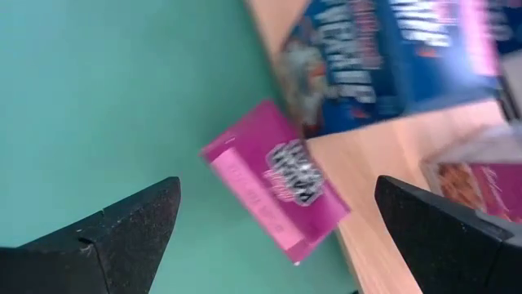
The pink box seen at 259,159, when compared with the blue cereal box seen at 387,60 in the photo, sits on the left.
Looking at the image, the pink box seen at 259,159 is positioned relative to the blue cereal box seen at 387,60 in this vertical direction: down.
